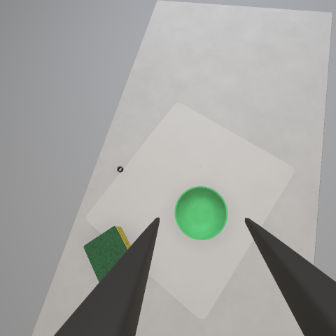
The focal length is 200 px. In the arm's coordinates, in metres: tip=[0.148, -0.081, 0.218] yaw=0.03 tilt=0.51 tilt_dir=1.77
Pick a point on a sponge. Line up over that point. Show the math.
Sponge: pixel (106, 250)
Where the gripper would land: (202, 224)
Offset right in the picture ≈ -0.188 m
Offset up in the picture ≈ -0.049 m
Picture right, in the arm's axes = (cos(yaw), sin(yaw)) = (cos(0.03), sin(0.03)) = (1.000, 0.030)
Picture up, in the arm's axes = (-sin(yaw), cos(yaw)) = (-0.030, 1.000)
Move = offset right × picture right + offset up × picture up = -0.188 × (1.000, 0.030) + (-0.049) × (-0.030, 1.000) = (-0.187, -0.055) m
New position = tip + move = (0.148, -0.081) + (-0.187, -0.055) = (-0.039, -0.136) m
Distance to move = √((-0.187)² + (-0.055)²) = 0.195 m
Lined up to begin with (within 0.02 m)? 0.195 ≥ 0.02, so no
